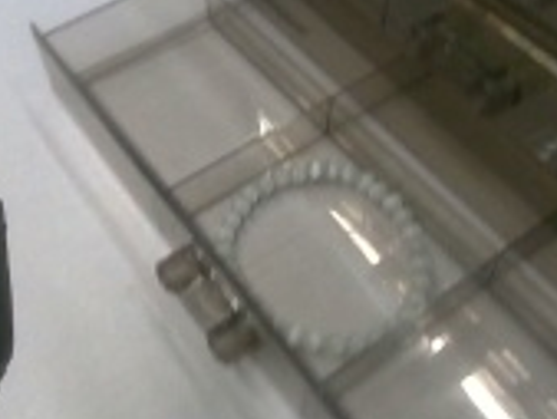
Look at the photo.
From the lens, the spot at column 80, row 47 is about 26.3 cm away.
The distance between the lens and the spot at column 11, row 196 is 22.9 cm.
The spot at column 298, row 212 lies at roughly 22.8 cm from the camera.
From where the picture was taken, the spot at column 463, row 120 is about 22.8 cm away.
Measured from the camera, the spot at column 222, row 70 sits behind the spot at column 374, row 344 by 6.4 cm.
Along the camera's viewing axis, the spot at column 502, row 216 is 22.6 cm out.
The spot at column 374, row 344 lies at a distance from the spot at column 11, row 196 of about 12.4 cm.
